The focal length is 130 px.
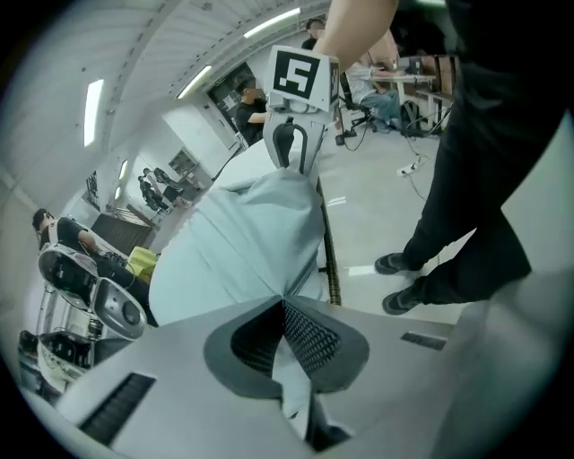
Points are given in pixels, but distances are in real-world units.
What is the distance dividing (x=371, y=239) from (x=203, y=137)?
4.840 metres

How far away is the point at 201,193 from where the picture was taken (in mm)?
3554

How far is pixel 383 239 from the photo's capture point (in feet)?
2.648

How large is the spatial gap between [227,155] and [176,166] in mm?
1728

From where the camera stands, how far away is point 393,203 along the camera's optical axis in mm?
910

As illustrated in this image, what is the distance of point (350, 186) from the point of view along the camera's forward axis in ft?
3.982

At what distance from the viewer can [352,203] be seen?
1.093 m

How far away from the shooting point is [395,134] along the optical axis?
1359mm

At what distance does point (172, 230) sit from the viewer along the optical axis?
9.957 feet

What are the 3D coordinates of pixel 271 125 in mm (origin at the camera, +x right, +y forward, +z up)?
(-21, 198, 178)

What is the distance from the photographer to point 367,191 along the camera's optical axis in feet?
3.582

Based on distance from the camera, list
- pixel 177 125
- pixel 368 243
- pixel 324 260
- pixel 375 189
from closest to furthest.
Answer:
pixel 324 260 < pixel 368 243 < pixel 375 189 < pixel 177 125

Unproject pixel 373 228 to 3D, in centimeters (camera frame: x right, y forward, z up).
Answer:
(66.1, 88.6, 1.0)

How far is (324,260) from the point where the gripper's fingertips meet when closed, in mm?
144

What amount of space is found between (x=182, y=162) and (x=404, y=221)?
4.796 m

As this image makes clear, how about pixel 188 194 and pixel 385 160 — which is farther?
pixel 188 194

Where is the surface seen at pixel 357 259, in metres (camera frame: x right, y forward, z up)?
(0.491, 0.823, -0.201)

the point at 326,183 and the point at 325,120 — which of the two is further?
the point at 326,183

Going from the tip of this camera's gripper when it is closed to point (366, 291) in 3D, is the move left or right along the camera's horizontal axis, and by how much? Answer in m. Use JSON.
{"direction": "right", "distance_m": 0.481}

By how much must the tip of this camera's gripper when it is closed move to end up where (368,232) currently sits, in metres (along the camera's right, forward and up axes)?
(0.606, 0.778, 0.031)

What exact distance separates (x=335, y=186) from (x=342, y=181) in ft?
0.293

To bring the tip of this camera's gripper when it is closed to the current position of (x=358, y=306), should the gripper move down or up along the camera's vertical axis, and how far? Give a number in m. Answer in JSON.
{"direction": "down", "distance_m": 0.389}

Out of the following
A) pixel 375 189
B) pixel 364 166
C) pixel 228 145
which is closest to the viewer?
pixel 375 189

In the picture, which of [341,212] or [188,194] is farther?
[188,194]

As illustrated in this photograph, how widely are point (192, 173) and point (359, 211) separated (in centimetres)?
401.7

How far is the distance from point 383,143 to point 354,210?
1241 mm

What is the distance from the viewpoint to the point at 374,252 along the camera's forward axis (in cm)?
79.3
